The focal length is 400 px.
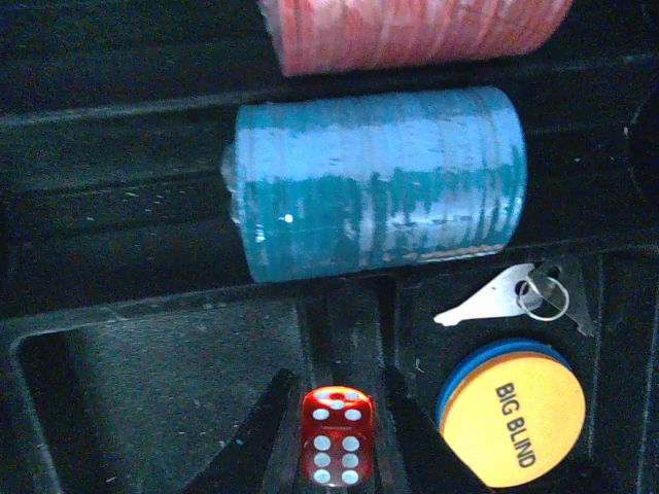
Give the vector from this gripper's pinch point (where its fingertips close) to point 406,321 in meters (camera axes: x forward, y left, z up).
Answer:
(0.021, -0.021, 0.012)

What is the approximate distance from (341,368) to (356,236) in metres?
0.061

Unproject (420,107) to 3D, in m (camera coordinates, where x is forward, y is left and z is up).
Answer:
(0.082, -0.018, 0.028)

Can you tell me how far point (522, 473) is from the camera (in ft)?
0.444

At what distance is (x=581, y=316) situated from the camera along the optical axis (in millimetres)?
131

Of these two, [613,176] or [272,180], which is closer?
[272,180]

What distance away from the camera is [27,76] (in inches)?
3.75

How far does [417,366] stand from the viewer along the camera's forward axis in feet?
0.424

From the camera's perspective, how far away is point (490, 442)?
0.131m

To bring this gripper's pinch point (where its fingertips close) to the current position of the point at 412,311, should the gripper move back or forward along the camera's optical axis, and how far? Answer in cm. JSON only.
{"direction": "forward", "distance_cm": 1.9}

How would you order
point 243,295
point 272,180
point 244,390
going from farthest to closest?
point 244,390, point 243,295, point 272,180

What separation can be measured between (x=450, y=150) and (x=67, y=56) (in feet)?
0.302

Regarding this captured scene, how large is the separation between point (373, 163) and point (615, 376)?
0.116 metres

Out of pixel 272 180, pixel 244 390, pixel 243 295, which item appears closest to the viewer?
pixel 272 180

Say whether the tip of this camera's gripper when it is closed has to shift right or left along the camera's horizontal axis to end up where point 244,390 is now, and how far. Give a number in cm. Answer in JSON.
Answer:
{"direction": "left", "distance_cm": 2.7}

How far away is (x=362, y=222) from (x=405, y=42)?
38mm

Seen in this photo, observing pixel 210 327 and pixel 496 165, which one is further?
pixel 210 327

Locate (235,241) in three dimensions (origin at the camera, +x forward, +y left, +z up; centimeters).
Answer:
(10.4, 2.5, 0.1)

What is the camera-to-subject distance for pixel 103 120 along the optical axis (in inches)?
3.88

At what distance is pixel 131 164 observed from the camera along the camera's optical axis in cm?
10.3

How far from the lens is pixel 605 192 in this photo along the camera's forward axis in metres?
0.115

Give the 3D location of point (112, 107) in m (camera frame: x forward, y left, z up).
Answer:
(0.098, 0.053, 0.034)

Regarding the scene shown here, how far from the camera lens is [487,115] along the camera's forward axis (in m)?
0.082

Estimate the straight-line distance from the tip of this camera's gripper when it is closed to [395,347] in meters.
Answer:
0.032

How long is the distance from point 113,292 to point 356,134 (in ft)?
0.224

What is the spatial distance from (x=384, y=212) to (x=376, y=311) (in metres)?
0.052

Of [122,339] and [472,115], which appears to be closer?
[472,115]
